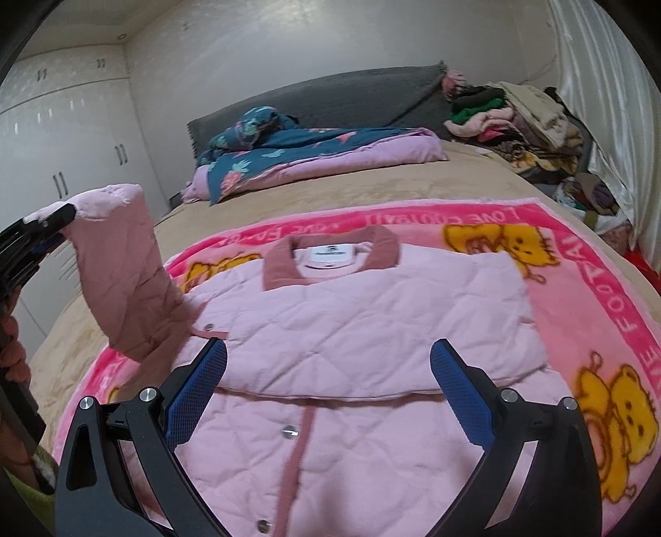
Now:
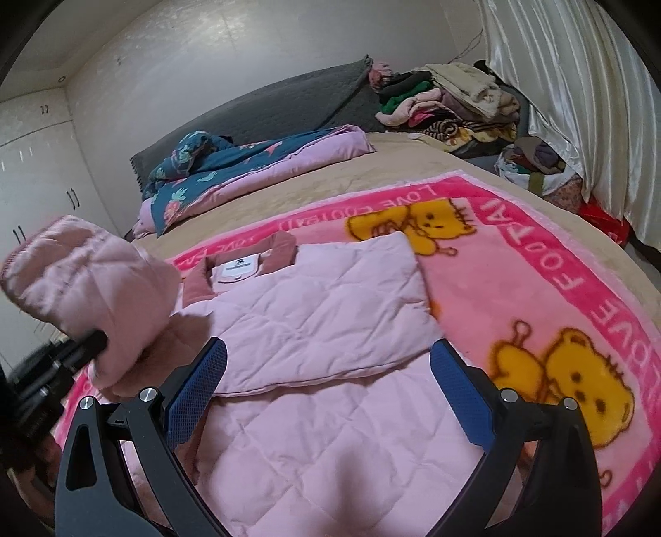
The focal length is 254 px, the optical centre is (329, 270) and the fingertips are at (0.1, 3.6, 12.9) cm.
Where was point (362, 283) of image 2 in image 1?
[488, 298]
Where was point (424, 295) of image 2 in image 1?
[534, 317]
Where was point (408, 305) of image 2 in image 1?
[525, 324]
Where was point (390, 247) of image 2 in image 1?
[502, 266]
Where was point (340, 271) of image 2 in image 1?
[464, 281]
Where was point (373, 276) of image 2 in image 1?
[497, 292]
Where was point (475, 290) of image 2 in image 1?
[562, 319]
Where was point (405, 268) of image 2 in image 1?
[520, 290]
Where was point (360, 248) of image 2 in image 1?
[475, 261]
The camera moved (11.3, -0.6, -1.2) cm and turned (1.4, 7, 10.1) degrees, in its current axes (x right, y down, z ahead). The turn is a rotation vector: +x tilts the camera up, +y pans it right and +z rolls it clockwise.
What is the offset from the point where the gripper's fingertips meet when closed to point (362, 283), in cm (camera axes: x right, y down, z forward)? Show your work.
Same point in image 1: (488, 298)
Lens distortion: too large to triangulate
Depth ≈ 27.7 cm
Right of the camera = (x - centre x) · depth / focal length = (362 - 329) · 27.7 / 254 = 3.6 cm
Down from the camera = (y - centre y) · depth / focal length = (283 - 270) · 27.7 / 254 = 1.4 cm
Offset = (right, down, depth) - fingertips = (3.6, 1.4, 27.7) - (0.1, 3.6, 12.9) = (3.5, -2.2, 14.8) cm
Between the fingers? no
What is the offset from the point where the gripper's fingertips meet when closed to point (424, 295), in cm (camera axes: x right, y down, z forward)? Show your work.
Same point in image 1: (534, 317)
Lens distortion: too large to triangulate
Depth ≈ 25.8 cm
Right of the camera ≈ 10.2 cm
Down from the camera ≈ 2.7 cm
Offset = (right, down, depth) - fingertips = (10.2, 2.7, 25.8) - (0.1, 3.6, 12.9) = (10.1, -0.9, 12.9) cm
Between the fingers? no
